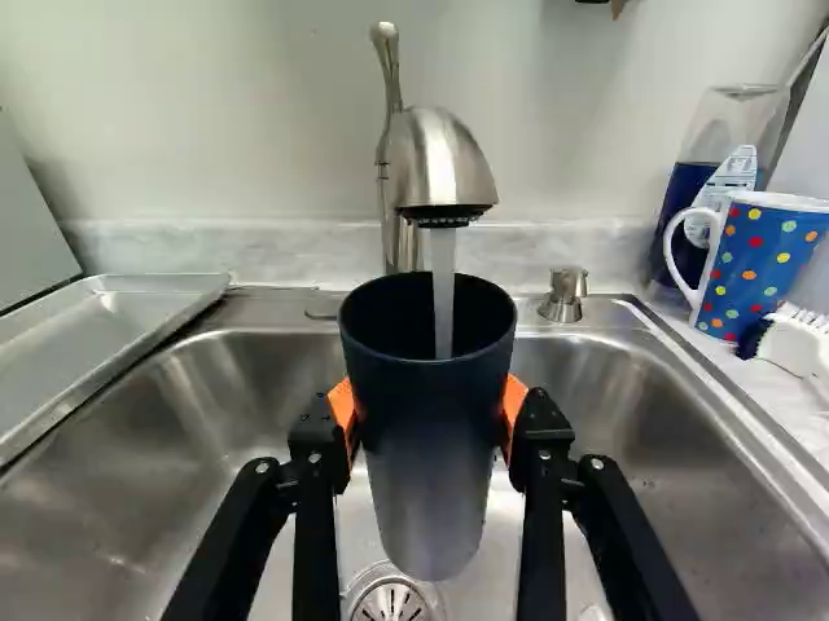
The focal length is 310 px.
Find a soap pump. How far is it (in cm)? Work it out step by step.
Location: (566, 296)
Edge pixels: (558, 322), (569, 266)
Apparent size = √((569 - 558)² + (322 - 266)²) = 57 px
Actual size ≈ 6.7 cm
Depth = focal length · actual size / apparent size = 310 · 6.7 / 57 = 36.4 cm
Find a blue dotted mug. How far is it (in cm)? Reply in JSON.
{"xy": [758, 267], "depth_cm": 28.6}
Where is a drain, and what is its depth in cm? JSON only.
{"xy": [390, 599], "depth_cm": 32.0}
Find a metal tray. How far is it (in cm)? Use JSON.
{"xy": [104, 331], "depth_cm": 36.6}
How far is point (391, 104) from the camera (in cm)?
28.7
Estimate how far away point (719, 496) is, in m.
0.231
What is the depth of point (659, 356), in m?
0.313
